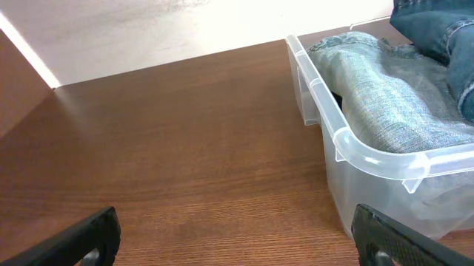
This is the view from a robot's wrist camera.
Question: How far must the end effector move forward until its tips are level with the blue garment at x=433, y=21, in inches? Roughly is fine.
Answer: Estimated 7 inches.

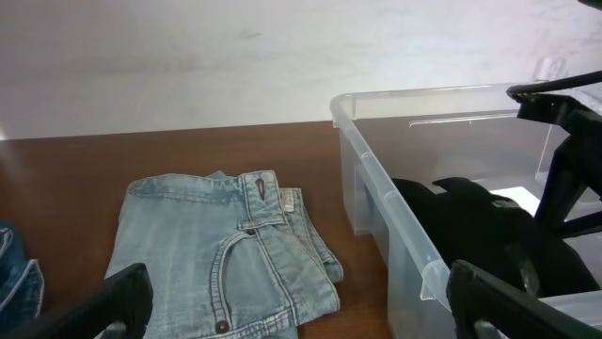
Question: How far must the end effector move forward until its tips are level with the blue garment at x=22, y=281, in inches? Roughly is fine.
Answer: Estimated 5 inches.

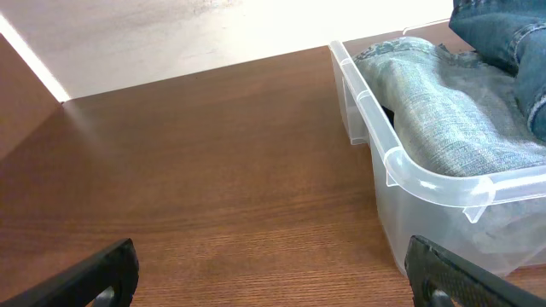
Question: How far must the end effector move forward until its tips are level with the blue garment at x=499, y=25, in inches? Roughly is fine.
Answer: Estimated 7 inches.

